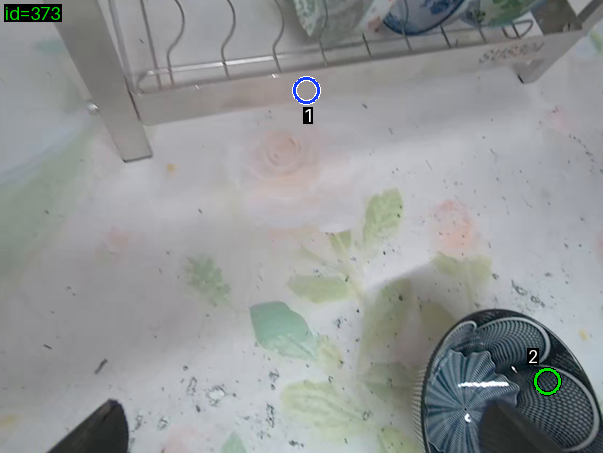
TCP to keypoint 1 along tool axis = 207 mm
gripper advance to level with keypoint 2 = 101 mm
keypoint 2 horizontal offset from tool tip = 156 mm to the right
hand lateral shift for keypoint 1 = 4 mm to the right
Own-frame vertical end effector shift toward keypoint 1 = Up
